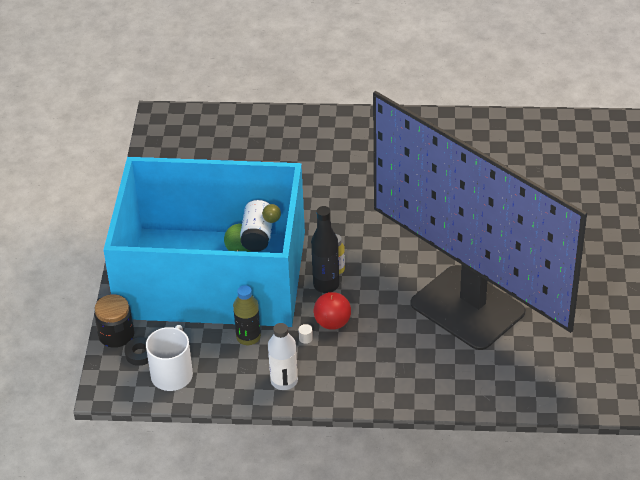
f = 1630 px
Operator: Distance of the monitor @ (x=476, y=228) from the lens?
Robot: The monitor @ (x=476, y=228) sits about 3.47 m away.
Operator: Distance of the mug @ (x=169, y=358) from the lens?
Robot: The mug @ (x=169, y=358) sits about 3.45 m away.
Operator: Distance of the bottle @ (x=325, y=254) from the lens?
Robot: The bottle @ (x=325, y=254) sits about 3.62 m away.
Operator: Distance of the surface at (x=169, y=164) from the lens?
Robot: The surface at (x=169, y=164) sits about 3.72 m away.
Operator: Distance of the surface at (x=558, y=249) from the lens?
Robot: The surface at (x=558, y=249) sits about 3.31 m away.
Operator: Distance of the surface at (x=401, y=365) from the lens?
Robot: The surface at (x=401, y=365) sits about 3.55 m away.
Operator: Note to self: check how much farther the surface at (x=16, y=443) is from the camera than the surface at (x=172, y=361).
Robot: by 0.80 m
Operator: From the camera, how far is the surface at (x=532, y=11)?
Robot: It's about 5.49 m away.
